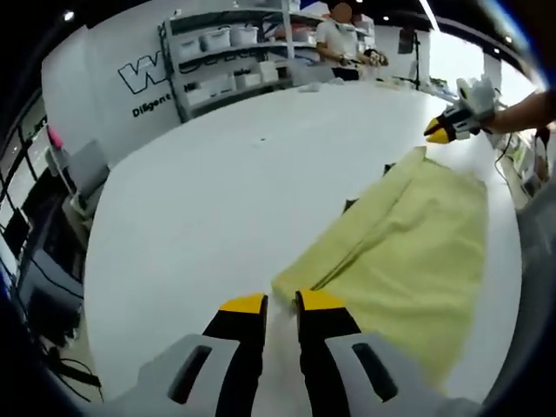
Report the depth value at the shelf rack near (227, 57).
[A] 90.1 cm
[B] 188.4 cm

[B] 188.4 cm

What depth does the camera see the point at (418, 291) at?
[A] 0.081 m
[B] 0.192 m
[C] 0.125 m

[C] 0.125 m

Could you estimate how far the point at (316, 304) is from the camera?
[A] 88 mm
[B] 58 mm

[A] 88 mm

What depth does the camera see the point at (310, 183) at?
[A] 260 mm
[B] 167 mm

[A] 260 mm

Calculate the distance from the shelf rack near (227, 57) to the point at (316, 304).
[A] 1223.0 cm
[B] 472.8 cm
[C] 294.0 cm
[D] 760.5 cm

[C] 294.0 cm

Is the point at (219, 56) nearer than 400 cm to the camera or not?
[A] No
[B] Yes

[B] Yes

